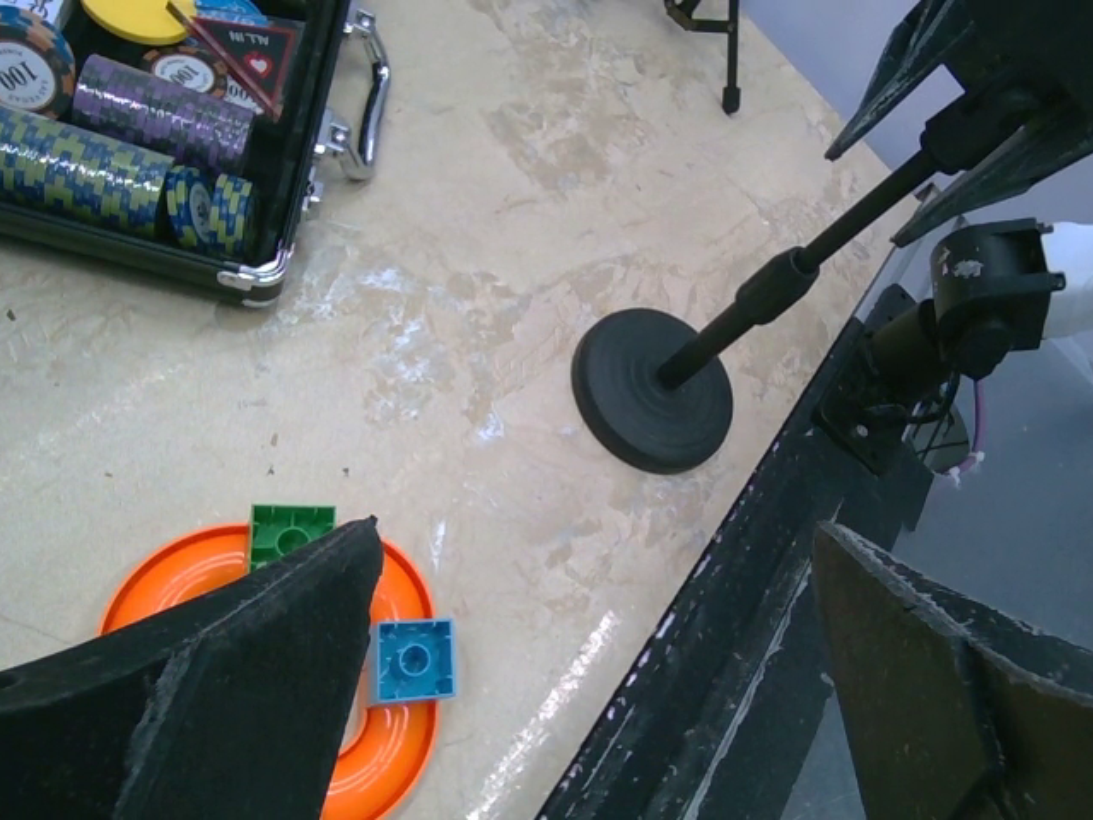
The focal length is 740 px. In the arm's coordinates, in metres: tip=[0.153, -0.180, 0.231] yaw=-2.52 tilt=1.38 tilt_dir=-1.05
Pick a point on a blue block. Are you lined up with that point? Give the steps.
Blue block: pixel (414, 656)
Going straight down, the gripper lands at: (384, 678)
Error right in the image ≈ 0.012 m
Error up in the image ≈ 0.010 m
Image right, in the arm's axes = (cos(yaw), sin(yaw)) = (cos(-2.52), sin(-2.52)) = (-0.813, -0.582)
Image up, in the arm's axes = (-sin(yaw), cos(yaw)) = (0.582, -0.813)
Move = error right * image right + error up * image up = 0.012 * (-0.813, -0.582) + 0.010 * (0.582, -0.813) = (-0.004, -0.015) m
Goal = tip + move = (0.153, -0.180) + (-0.004, -0.015) = (0.149, -0.195) m
Length of the move = sqrt((-0.004)^2 + (-0.015)^2) = 0.016 m
Lined up (within 0.02 m)? 0.016 < 0.02, so yes
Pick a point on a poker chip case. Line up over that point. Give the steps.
Poker chip case: pixel (233, 263)
Going straight down, the gripper lands at: (384, 678)
Error right in the image ≈ -0.096 m
Error up in the image ≈ 0.168 m
Image right, in the arm's axes = (cos(yaw), sin(yaw)) = (cos(-2.52), sin(-2.52)) = (-0.813, -0.582)
Image up, in the arm's axes = (-sin(yaw), cos(yaw)) = (0.582, -0.813)
Move = error right * image right + error up * image up = -0.096 * (-0.813, -0.582) + 0.168 * (0.582, -0.813) = (0.176, -0.081) m
Goal = tip + move = (0.153, -0.180) + (0.176, -0.081) = (0.329, -0.261) m
Length of the move = sqrt(0.176^2 + (-0.081)^2) = 0.194 m
Already lined up (within 0.02 m)? 0.194 >= 0.02, so no
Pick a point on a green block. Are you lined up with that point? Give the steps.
Green block: pixel (279, 525)
Going straight down, the gripper lands at: (384, 678)
Error right in the image ≈ -0.051 m
Error up in the image ≈ 0.055 m
Image right, in the arm's axes = (cos(yaw), sin(yaw)) = (cos(-2.52), sin(-2.52)) = (-0.813, -0.582)
Image up, in the arm's axes = (-sin(yaw), cos(yaw)) = (0.582, -0.813)
Move = error right * image right + error up * image up = -0.051 * (-0.813, -0.582) + 0.055 * (0.582, -0.813) = (0.073, -0.015) m
Goal = tip + move = (0.153, -0.180) + (0.073, -0.015) = (0.226, -0.195) m
Length of the move = sqrt(0.073^2 + (-0.015)^2) = 0.075 m
Lined up (within 0.02 m)? 0.075 >= 0.02, so no
